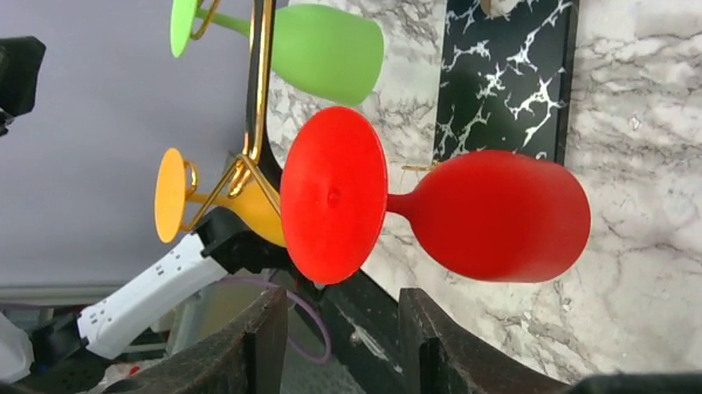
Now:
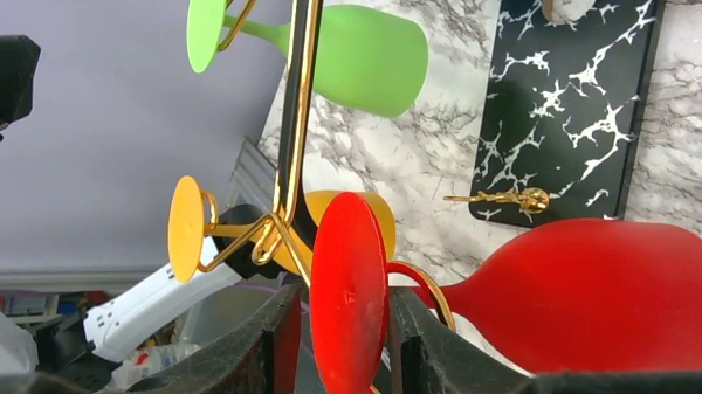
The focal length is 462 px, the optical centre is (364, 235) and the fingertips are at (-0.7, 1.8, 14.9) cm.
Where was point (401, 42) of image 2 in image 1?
[357, 33]
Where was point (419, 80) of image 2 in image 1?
[376, 67]
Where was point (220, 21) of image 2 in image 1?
[193, 11]
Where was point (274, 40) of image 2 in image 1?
[245, 33]
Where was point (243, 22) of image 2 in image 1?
[215, 14]
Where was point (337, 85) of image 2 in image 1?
[299, 71]
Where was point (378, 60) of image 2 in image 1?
[337, 48]
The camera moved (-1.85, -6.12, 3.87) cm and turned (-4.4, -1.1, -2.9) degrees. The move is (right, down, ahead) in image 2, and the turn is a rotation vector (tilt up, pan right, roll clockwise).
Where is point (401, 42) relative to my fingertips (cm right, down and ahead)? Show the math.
In image 1: (357, 33)
Lens distortion: small
Without the rotation = (357, 33) rotated by (4.4, 1.1, 2.9) degrees = (377, -11)
Shift in y = -11 − 42 = -53 px
Pixels from centre = -11 − 235 = -246 px
Depth = (focal length × move down − pixels from centre × move ahead) ÷ shift = (462 × (-6.12) − (-246) × 3.87) ÷ (-53) = (-2827.44 − (-952.02)) ÷ (-53) = -1875.42 ÷ (-53) = 35.4 cm
Right of the camera ≈ 2.9 cm
Down from the camera ≈ -15.0 cm
From the fingertips = (right, down, depth) − fingertips = (2.9, -15.0, 35.4) − (-0.7, 1.8, 14.9) = (3.6, -16.8, 20.5) cm
Would the fingertips close on that exact spot? no
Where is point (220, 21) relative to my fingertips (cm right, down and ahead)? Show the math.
In image 1: (193, 11)
Lens distortion: small
Without the rotation = (193, 11) rotated by (4.4, 1.1, 2.9) degrees = (209, -41)
Shift in y = -41 − 21 = -62 px
Pixels from centre = -41 − 235 = -276 px
Depth = (focal length × move down − pixels from centre × move ahead) ÷ shift = (462 × (-6.12) − (-276) × 3.87) ÷ (-62) = (-2827.44 − (-1068.12)) ÷ (-62) = -1759.32 ÷ (-62) = 28.4 cm
Right of the camera ≈ -9.0 cm
Down from the camera ≈ -13.3 cm
From the fingertips = (right, down, depth) − fingertips = (-9.0, -13.3, 28.4) − (-0.7, 1.8, 14.9) = (-8.3, -15.1, 13.5) cm
Would the fingertips close on that exact spot? no
